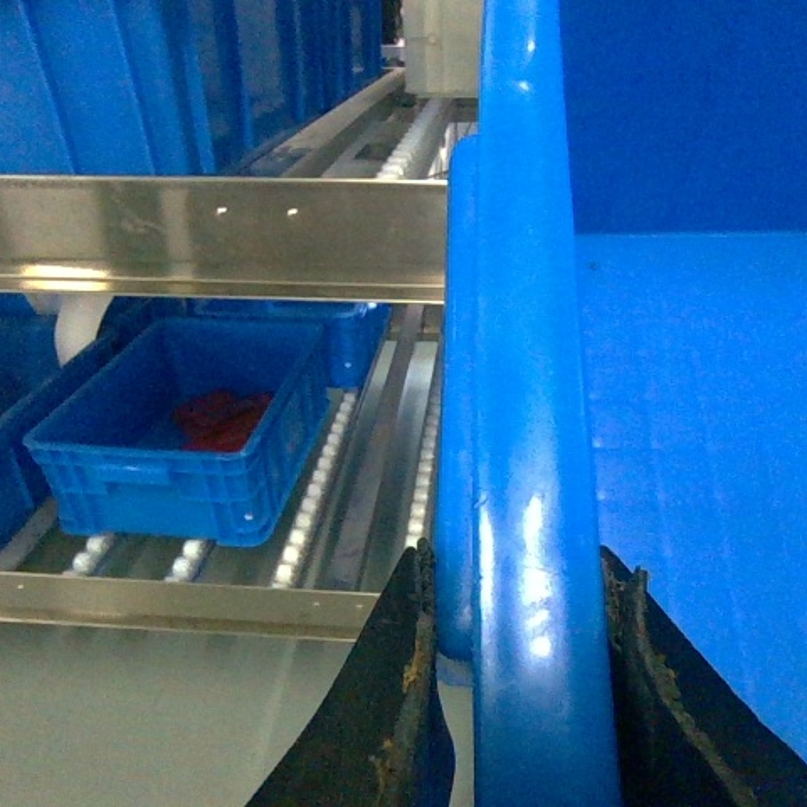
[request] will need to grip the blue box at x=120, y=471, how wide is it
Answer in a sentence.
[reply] The width of the blue box at x=120, y=471 is 38.7cm.
